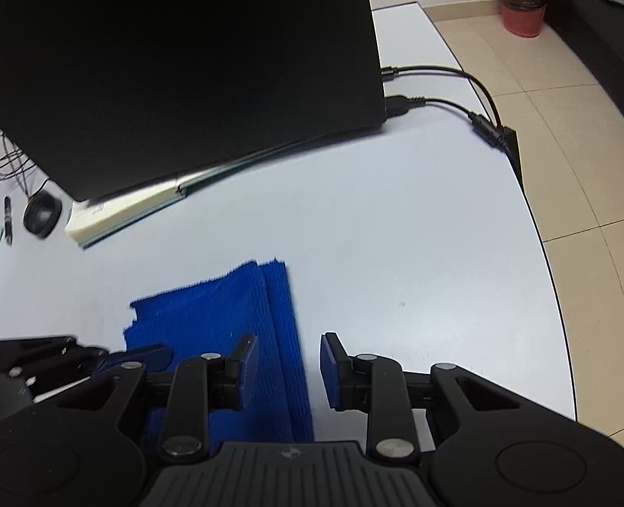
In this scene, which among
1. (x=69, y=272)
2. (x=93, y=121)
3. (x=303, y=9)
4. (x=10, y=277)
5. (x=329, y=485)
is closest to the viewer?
(x=329, y=485)

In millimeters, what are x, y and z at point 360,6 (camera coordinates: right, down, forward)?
(32, -150, 181)

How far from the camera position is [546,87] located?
1.127 m

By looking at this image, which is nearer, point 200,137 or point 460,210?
point 460,210

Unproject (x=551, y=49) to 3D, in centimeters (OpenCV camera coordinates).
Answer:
(113.4, -94.0, 119.5)

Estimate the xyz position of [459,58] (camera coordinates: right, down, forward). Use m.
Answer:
(0.649, -0.836, 1.298)

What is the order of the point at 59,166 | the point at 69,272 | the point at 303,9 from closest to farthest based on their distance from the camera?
1. the point at 303,9
2. the point at 59,166
3. the point at 69,272

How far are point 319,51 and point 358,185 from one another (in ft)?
0.342

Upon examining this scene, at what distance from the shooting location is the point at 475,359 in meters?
0.197

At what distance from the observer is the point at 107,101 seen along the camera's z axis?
219 mm

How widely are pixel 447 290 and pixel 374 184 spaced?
0.321 ft

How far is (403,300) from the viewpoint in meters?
0.225

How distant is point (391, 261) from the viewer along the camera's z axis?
0.239 meters

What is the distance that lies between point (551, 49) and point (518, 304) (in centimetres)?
171.4

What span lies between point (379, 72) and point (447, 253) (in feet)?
0.435

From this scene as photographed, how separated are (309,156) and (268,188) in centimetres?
4.4

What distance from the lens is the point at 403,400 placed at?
0.076 meters

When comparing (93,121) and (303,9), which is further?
(93,121)

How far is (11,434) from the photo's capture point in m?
0.043

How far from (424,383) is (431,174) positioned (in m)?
0.196

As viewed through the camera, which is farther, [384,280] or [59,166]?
[59,166]

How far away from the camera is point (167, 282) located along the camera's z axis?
0.942 ft

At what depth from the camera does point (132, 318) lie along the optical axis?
283 mm
